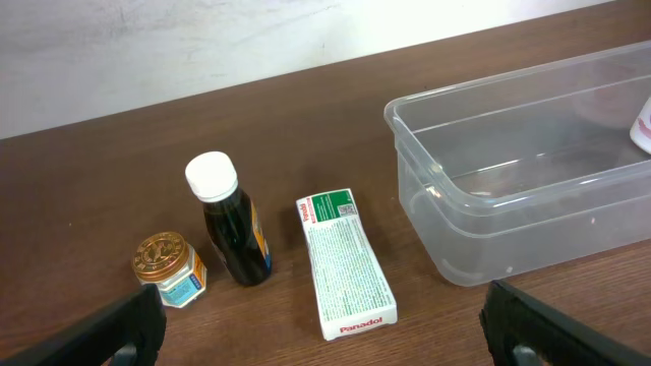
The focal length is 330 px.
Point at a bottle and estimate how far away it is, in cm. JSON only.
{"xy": [211, 176], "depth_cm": 21.1}
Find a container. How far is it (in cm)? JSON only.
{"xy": [525, 167], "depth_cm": 33.2}
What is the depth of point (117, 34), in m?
0.503
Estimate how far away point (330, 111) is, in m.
0.472
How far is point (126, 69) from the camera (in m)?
0.536
